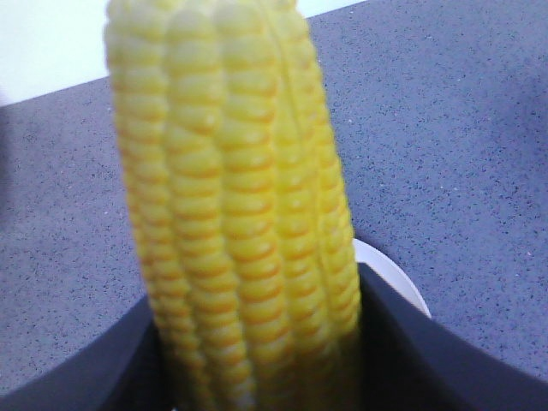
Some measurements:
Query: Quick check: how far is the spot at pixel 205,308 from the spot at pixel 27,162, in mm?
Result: 494 millimetres
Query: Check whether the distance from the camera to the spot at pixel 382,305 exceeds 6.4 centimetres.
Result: Yes
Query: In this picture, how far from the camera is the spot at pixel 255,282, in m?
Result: 0.080 metres
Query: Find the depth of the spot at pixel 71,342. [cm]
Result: 40.9 centimetres
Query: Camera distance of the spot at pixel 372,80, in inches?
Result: 18.7 inches
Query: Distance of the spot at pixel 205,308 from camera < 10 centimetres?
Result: Yes
